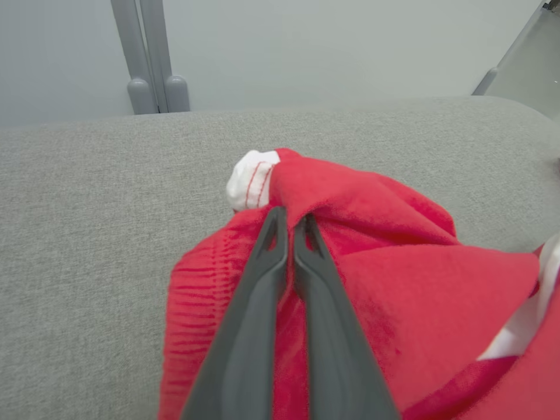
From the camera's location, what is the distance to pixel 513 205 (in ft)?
0.847

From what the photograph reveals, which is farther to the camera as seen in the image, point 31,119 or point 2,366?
point 31,119

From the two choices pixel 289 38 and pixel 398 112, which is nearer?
pixel 398 112

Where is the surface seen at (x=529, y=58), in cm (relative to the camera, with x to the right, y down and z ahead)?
(187.5, -113.8, 201.8)

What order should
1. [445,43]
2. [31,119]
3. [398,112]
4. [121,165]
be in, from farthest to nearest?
1. [445,43]
2. [31,119]
3. [398,112]
4. [121,165]

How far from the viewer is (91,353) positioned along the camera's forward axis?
14.0 centimetres

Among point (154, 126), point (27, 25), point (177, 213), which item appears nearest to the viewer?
point (177, 213)

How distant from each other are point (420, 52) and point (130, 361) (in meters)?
0.856

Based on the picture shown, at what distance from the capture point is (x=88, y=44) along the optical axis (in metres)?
0.443

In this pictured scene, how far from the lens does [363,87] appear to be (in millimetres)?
728

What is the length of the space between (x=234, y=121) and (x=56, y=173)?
0.155 meters

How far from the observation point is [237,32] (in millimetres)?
511

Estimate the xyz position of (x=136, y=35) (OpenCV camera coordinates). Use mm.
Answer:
(-238, -291, 458)

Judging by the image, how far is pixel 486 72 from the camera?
2.807 ft

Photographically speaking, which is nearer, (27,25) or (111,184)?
(111,184)

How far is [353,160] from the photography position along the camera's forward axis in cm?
26.0

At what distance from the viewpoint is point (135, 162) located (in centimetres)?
22.3

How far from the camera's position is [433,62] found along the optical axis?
29.42 inches

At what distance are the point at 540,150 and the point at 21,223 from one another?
1.701ft

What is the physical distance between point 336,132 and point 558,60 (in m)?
2.969

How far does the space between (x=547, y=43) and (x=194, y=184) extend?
3456mm

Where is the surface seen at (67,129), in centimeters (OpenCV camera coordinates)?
(-19.2, -7.3, 25.1)

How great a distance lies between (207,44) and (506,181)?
0.510 metres
